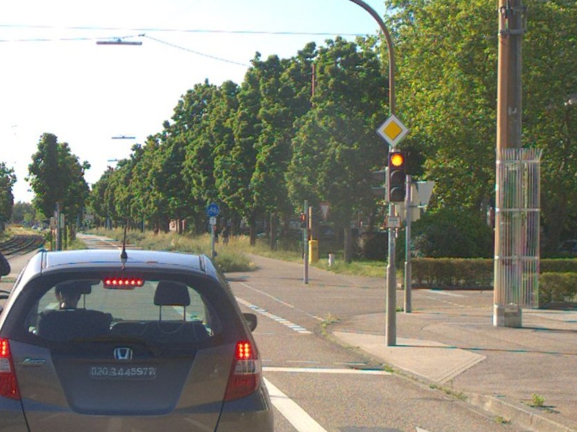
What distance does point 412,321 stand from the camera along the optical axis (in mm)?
24556

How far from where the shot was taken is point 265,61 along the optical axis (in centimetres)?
7948

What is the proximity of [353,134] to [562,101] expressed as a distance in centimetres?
986

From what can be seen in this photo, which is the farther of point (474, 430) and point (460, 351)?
point (460, 351)

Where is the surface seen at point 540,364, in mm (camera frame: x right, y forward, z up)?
(3438, 15712, -1946)

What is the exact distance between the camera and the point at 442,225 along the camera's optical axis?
5149cm

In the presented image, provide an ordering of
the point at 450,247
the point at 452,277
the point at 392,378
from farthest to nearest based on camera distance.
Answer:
the point at 450,247 → the point at 452,277 → the point at 392,378

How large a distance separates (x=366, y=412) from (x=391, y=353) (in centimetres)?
701

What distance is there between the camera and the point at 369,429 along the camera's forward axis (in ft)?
32.6

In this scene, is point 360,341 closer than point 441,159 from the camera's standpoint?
Yes

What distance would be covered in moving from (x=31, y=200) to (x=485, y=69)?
26166mm

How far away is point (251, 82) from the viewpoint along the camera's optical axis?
78533 mm

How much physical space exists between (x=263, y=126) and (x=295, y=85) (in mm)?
9471

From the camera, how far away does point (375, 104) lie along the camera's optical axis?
2160 inches

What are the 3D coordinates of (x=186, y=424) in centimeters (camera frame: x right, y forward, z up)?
(-52, 563, -101)

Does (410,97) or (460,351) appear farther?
(410,97)

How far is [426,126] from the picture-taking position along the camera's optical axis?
57167 mm

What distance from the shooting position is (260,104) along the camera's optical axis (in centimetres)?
6787

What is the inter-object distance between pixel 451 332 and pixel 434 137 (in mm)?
35900

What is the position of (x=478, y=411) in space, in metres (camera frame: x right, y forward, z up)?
(1.92, 11.58, -1.91)

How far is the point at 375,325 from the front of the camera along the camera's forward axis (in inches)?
944

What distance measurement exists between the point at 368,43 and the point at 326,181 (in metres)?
10.7

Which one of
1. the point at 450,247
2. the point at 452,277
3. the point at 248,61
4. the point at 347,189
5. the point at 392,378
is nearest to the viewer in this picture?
the point at 392,378
